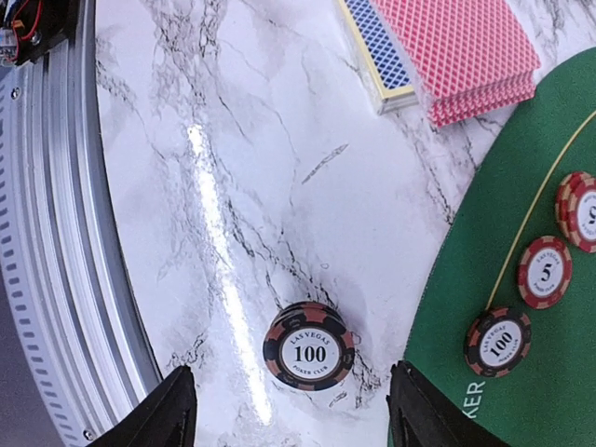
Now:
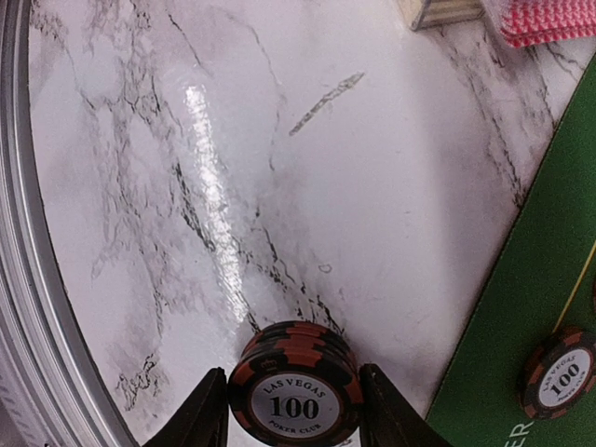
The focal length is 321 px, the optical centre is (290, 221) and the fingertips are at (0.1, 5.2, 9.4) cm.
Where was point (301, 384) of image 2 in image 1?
[314, 335]
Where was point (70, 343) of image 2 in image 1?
[127, 335]
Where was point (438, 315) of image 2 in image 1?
[399, 296]
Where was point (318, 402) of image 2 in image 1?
[325, 348]
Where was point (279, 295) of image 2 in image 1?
[296, 284]
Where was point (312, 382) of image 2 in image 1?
[321, 333]
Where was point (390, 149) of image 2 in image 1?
[364, 190]
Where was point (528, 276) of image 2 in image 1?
[461, 269]
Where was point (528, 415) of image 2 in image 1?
[476, 372]
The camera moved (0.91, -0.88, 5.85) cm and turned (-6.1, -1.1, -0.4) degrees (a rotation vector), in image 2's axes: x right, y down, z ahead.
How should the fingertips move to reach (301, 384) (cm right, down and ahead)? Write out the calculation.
Same point in image 1: (314, 335)
Lens distortion: large, but it has little effect on this depth
Without the rotation = (314, 335) rotated by (6.1, 1.1, 0.4) degrees = (319, 298)
Parallax in y = 298 - 384 = -86 px
Pixels from centre = 298 - 221 = 77 px
Depth = (focal length × move down - pixels from centre × move ahead) / parallax = (321 × (-0.88) - 77 × 5.85) / (-86) = (-282.48 - 450.45) / (-86) = -732.93 / (-86) = 8.5 cm
Right of the camera ≈ 0.3 cm
Down from the camera ≈ 4.7 cm
From the fingertips = (right, down, depth) - fingertips = (0.3, 4.7, 8.5) - (0.1, 5.2, 9.4) = (0.2, -0.5, -0.9) cm
Would the fingertips close on that exact spot? yes
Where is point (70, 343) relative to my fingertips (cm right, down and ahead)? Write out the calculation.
Same point in image 1: (127, 335)
Lens distortion: too large to triangulate
Depth by eye ≈ 12.0 cm
Right of the camera ≈ -10.4 cm
Down from the camera ≈ 5.8 cm
From the fingertips = (right, down, depth) - fingertips = (-10.4, 5.8, 12.0) - (0.1, 5.2, 9.4) = (-10.5, 0.6, 2.6) cm
Would the fingertips close on that exact spot? no
